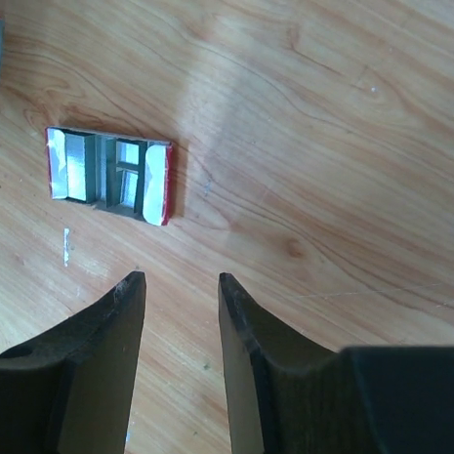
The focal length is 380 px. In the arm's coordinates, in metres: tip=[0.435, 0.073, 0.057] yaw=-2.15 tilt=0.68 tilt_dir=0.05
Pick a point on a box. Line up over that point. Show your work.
Box: pixel (114, 173)
Going straight down, the gripper lands at: (218, 249)
Gap right in the image ≈ -0.053 m
Gap up in the image ≈ 0.033 m
Image right, in the arm's axes = (cos(yaw), sin(yaw)) = (cos(-2.15), sin(-2.15)) = (-0.547, -0.837)
Image up, in the arm's axes = (-sin(yaw), cos(yaw)) = (0.837, -0.547)
Move = gap right × image right + gap up × image up = -0.053 × (-0.547, -0.837) + 0.033 × (0.837, -0.547) = (0.057, 0.026) m
New position = tip + move = (0.435, 0.073) + (0.057, 0.026) = (0.492, 0.099) m
Length of the move = √(0.057² + 0.026²) = 0.063 m
Lined up before moving (within 0.02 m)? 0.063 ≥ 0.02, so no
